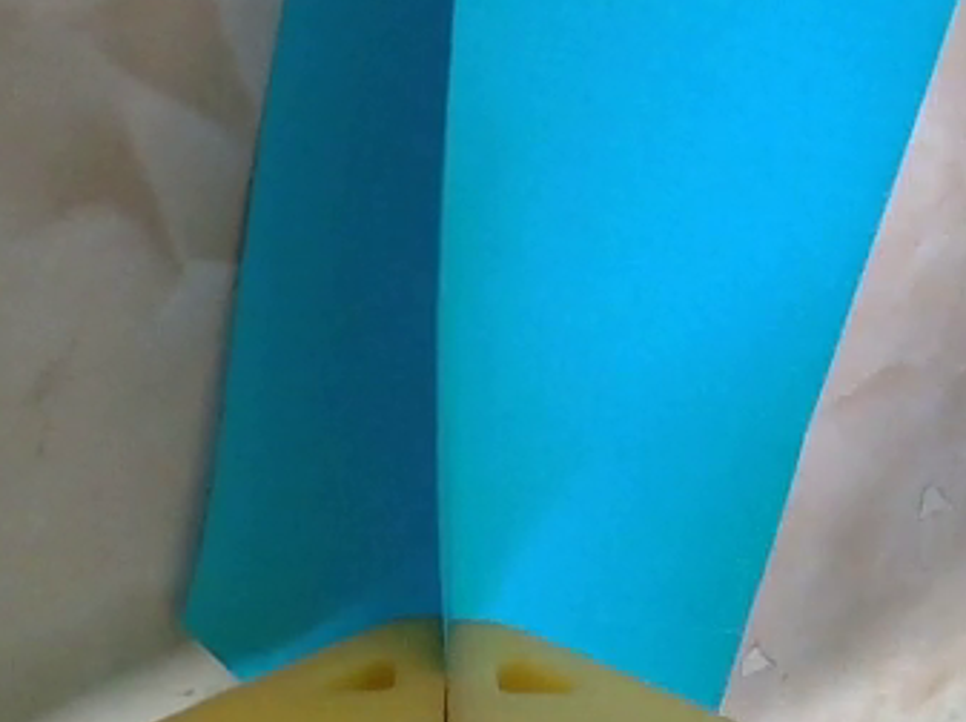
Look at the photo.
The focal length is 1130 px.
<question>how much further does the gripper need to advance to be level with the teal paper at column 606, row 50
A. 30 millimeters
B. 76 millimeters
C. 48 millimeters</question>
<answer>A. 30 millimeters</answer>
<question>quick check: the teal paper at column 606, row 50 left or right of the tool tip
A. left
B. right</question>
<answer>B. right</answer>
